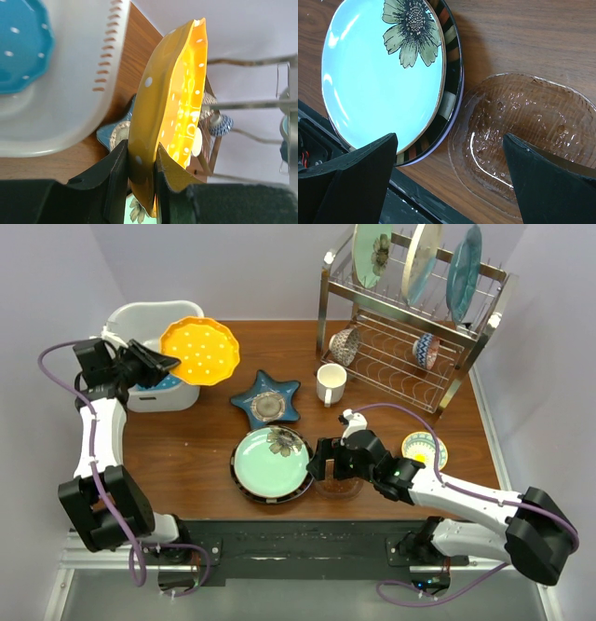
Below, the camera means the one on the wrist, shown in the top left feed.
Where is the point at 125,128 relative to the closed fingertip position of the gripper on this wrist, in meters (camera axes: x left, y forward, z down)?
(0.057, 0.300, 0.013)

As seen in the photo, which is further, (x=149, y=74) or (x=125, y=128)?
(x=125, y=128)

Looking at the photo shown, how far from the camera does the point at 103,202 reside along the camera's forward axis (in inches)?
2.47

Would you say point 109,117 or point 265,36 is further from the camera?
point 265,36

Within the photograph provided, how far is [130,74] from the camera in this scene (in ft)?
1.558

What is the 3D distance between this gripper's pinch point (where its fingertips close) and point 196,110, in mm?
122

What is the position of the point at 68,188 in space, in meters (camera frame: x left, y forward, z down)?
(0.019, 0.041, 0.017)

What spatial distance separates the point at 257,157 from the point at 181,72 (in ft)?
2.826

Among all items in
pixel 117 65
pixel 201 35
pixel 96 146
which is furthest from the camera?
pixel 96 146

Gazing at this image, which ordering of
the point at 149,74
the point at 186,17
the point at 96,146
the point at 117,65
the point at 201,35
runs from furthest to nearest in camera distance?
the point at 186,17, the point at 96,146, the point at 117,65, the point at 201,35, the point at 149,74

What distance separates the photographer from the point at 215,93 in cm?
97.3

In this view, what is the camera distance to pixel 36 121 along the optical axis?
25.3cm

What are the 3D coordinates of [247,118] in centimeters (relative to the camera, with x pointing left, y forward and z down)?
(-50.3, 95.6, 2.3)

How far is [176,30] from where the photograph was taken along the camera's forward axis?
126 millimetres

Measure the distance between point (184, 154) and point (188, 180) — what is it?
16.7 centimetres

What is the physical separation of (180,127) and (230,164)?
83.0 centimetres

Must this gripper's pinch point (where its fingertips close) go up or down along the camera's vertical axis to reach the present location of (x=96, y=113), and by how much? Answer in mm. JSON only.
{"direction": "up", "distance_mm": 24}

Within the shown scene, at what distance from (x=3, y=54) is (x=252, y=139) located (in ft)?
3.267

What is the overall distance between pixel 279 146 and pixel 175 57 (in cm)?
94.8

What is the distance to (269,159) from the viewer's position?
84.3 centimetres

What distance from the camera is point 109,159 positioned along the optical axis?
0.099 meters

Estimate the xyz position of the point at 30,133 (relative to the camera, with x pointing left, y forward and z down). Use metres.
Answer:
(0.145, 0.216, 0.024)

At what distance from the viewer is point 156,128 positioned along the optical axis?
0.105 m

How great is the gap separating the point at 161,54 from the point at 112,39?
0.149 m

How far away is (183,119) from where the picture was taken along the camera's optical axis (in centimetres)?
23.7

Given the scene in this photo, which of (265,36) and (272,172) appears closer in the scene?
(265,36)

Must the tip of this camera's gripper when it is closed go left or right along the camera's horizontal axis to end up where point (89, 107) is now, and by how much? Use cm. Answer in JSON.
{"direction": "left", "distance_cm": 6.8}
